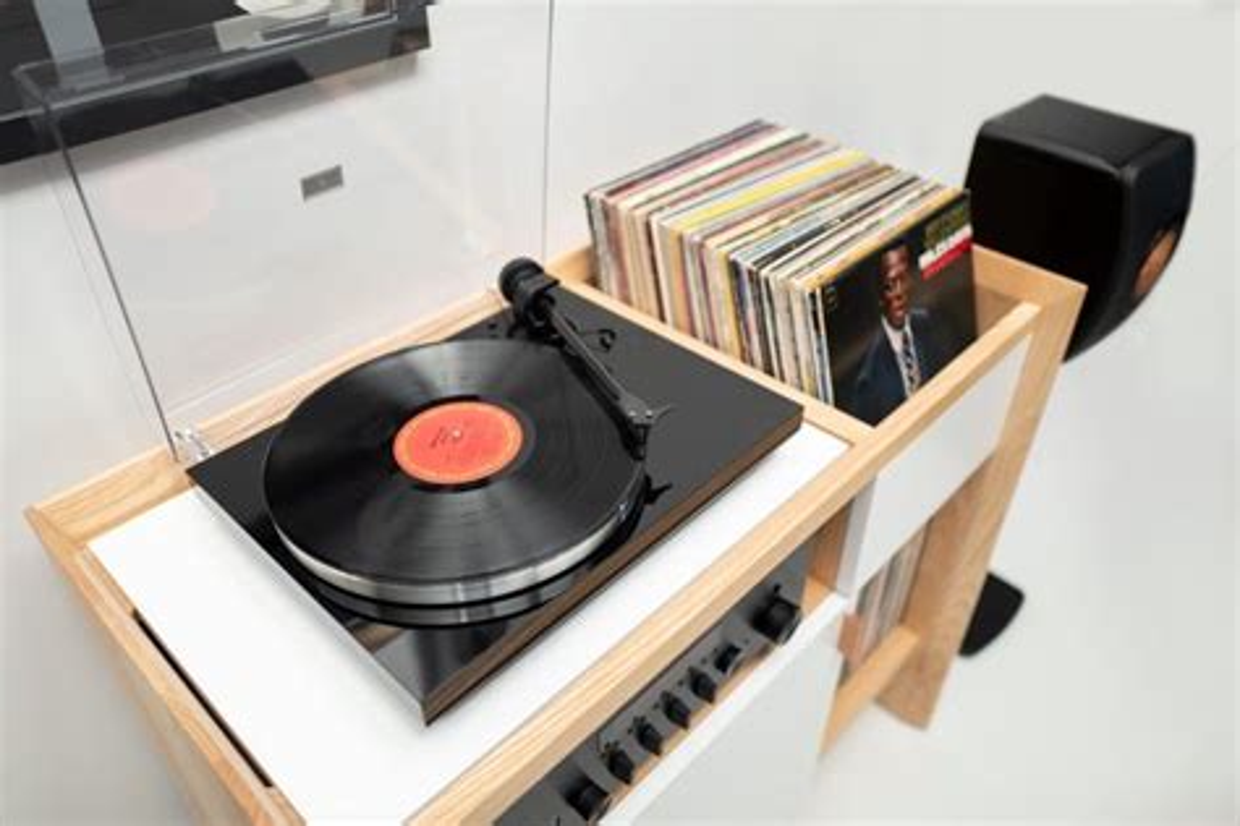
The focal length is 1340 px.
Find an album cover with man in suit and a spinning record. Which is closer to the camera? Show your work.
Album cover with man in suit: pixel (901, 312), depth ≈ 135.0 cm
Spinning record: pixel (451, 474), depth ≈ 108.5 cm
Compare the depths: 108.5 < 135.0
Closer to the camera: spinning record
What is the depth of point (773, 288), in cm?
127.3
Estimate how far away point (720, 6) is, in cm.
164.6
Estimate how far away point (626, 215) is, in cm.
138.2
